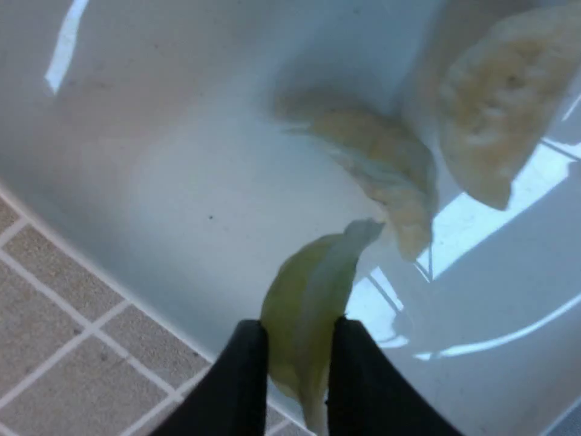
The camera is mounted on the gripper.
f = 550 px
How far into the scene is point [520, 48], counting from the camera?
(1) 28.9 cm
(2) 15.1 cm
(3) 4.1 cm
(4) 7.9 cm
2
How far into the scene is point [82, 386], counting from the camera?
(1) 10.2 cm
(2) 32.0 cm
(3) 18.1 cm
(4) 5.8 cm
3
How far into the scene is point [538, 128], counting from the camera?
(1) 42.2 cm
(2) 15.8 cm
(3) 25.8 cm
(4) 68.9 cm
2
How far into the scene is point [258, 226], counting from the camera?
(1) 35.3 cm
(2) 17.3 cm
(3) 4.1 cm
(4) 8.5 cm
2
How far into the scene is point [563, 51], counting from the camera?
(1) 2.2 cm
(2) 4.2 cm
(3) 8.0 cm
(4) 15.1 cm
4
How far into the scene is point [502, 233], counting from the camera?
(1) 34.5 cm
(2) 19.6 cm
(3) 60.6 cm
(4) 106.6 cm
2
